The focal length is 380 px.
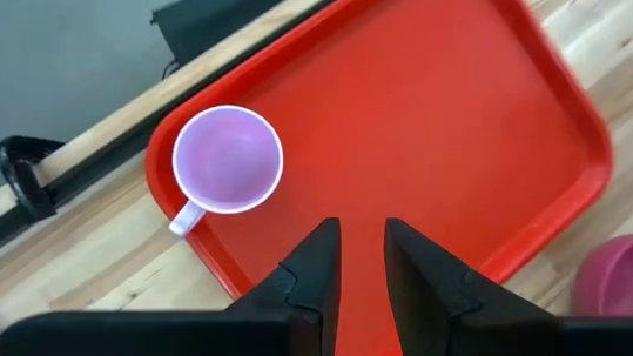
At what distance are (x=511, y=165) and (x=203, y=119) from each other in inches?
13.71

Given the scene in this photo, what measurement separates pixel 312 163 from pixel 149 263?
0.19 metres

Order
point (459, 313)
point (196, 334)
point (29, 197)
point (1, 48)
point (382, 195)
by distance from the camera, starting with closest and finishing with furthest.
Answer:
1. point (196, 334)
2. point (459, 313)
3. point (29, 197)
4. point (382, 195)
5. point (1, 48)

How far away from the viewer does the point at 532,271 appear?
0.45 meters

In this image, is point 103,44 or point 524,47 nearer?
point 524,47

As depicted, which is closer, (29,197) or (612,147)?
(29,197)

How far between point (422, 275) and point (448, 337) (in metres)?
0.01

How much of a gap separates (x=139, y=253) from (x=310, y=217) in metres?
0.17

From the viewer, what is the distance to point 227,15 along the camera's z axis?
0.79m

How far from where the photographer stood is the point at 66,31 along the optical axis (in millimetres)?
1171

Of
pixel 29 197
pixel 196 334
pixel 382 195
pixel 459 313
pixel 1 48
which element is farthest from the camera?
pixel 1 48

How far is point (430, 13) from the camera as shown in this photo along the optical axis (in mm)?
426

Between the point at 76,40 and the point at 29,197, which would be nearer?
the point at 29,197

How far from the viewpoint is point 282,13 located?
398mm

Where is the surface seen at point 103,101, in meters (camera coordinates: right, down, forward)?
(-0.646, -0.233, 1.174)

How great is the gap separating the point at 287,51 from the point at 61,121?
1.06 metres

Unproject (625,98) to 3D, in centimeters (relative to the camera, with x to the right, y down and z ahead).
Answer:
(39.5, -10.2, 46.2)

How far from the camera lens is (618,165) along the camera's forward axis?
461 millimetres

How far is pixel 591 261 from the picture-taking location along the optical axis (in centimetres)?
42.9

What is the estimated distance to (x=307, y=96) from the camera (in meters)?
0.41

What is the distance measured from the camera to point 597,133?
43.9 centimetres

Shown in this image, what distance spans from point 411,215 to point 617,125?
0.30 m

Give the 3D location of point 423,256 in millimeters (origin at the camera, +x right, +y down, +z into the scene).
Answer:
(22, 16, 79)
